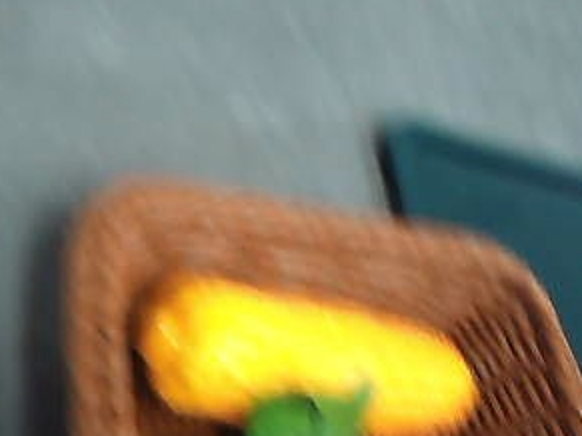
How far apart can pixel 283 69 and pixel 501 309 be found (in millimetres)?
180

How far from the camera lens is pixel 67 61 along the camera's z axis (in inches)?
15.73

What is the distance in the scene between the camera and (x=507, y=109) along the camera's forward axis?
562mm

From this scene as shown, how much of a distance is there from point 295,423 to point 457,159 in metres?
0.250

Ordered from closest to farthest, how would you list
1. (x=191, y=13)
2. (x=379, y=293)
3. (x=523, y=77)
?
(x=379, y=293) < (x=191, y=13) < (x=523, y=77)

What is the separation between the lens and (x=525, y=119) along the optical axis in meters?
0.565

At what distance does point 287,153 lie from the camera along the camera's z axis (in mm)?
438

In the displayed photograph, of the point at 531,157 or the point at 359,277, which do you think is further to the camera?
the point at 531,157

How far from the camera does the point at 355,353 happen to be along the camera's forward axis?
305 mm

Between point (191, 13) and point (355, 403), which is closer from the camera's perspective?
point (355, 403)

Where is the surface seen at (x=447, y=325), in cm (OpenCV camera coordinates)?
(6.3, 4.4, 37.1)

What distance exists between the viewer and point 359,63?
512 millimetres

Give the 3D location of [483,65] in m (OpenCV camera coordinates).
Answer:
(0.120, -0.095, 0.577)

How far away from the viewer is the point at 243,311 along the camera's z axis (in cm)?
28.6

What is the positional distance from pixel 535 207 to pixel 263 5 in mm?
187

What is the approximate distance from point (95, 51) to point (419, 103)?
0.193 meters

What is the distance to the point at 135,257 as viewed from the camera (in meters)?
0.284

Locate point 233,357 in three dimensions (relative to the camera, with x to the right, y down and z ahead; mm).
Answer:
(-18, 43, 279)

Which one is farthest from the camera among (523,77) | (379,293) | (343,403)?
(523,77)

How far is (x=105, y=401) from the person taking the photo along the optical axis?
241 mm

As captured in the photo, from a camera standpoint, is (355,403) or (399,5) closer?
(355,403)

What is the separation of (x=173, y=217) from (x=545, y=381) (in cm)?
16.0

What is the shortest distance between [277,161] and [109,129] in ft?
0.276
